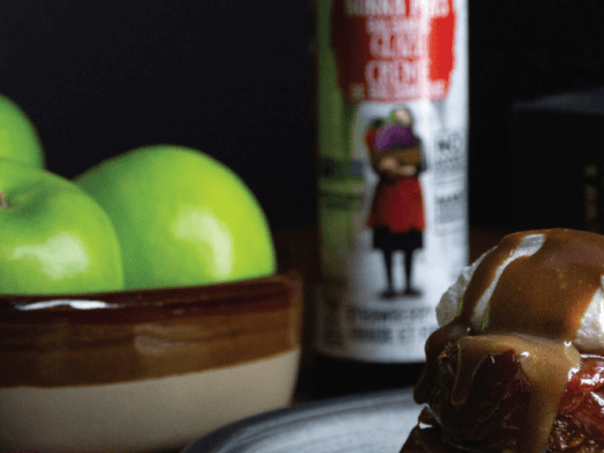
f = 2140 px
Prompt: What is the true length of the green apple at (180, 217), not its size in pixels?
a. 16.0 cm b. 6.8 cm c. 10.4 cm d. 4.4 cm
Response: b

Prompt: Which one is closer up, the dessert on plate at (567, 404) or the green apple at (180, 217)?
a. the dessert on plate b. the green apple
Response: a

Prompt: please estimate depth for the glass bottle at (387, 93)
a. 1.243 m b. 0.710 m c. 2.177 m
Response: b

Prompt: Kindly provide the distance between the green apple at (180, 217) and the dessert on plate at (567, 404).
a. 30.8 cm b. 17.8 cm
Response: b

